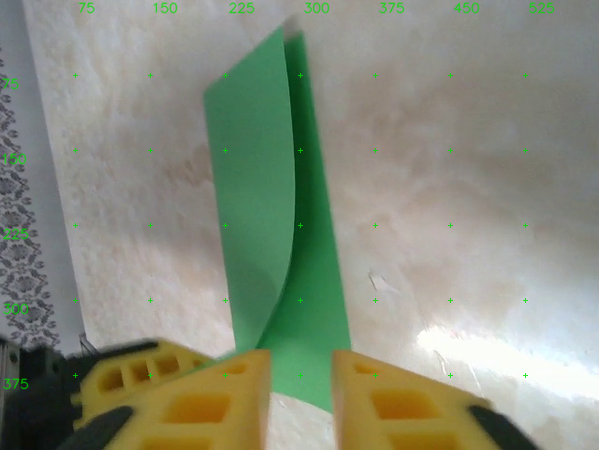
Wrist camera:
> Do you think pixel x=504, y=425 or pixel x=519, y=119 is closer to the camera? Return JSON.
{"answer": "pixel x=504, y=425"}
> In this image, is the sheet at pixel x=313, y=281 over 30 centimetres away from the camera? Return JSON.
{"answer": false}
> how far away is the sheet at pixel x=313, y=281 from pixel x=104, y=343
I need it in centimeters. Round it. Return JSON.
{"answer_cm": 52}
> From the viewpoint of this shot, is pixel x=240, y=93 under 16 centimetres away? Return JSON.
{"answer": false}
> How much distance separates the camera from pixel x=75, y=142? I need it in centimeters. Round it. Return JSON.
{"answer_cm": 50}
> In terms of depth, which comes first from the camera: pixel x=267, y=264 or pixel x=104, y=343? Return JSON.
{"answer": "pixel x=267, y=264"}
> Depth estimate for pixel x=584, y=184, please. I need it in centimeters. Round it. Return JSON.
{"answer_cm": 10}
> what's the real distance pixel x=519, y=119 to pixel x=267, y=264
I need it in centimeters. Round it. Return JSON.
{"answer_cm": 15}
